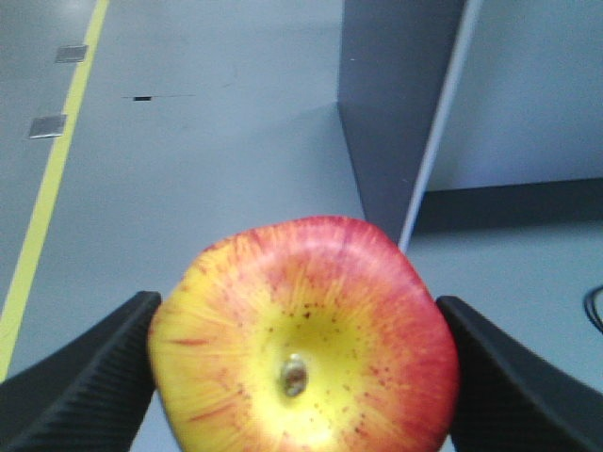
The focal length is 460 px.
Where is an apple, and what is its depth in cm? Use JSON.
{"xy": [300, 338], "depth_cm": 10.2}
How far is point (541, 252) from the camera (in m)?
1.324
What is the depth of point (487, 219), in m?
1.393
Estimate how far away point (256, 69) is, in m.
1.844
